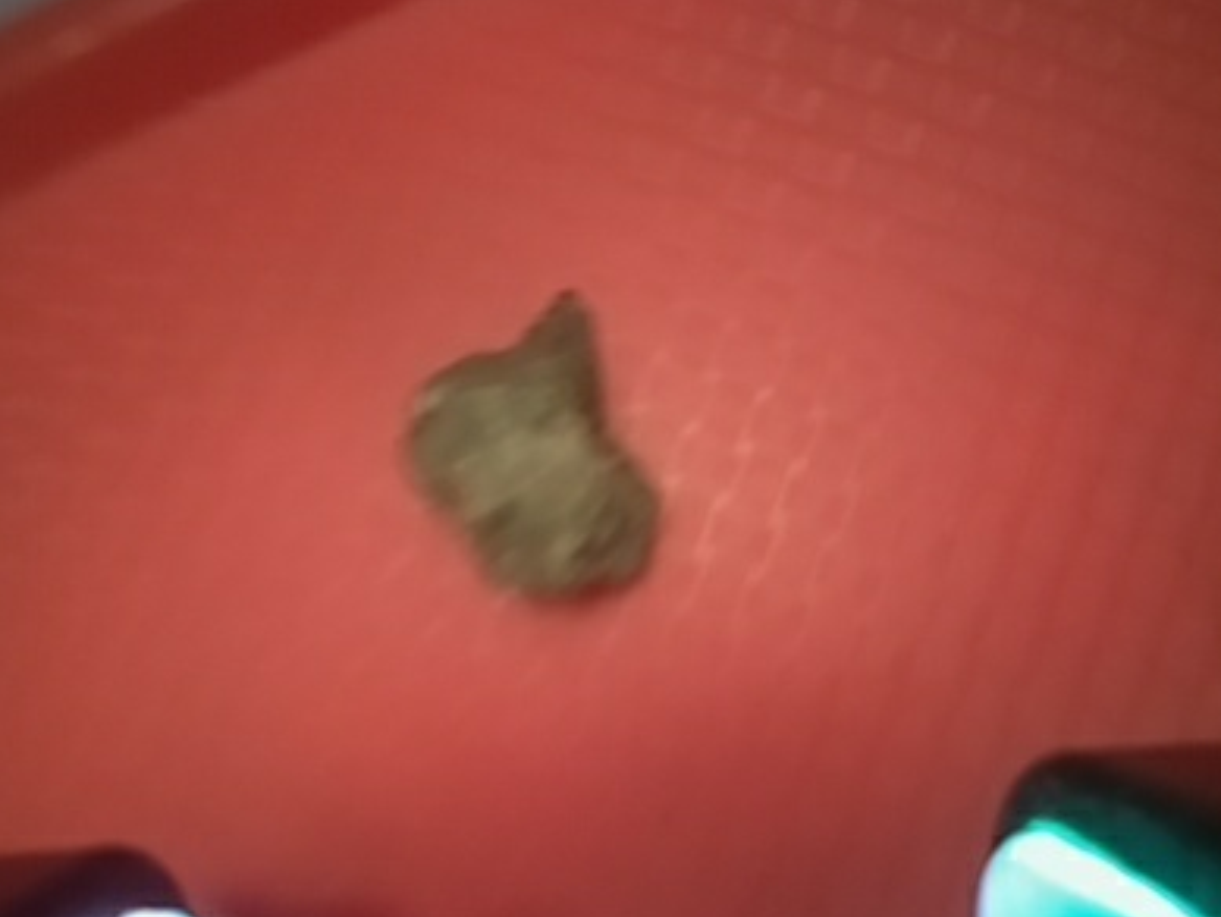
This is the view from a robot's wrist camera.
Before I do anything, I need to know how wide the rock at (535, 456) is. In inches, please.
1.0in

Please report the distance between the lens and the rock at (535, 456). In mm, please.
127mm

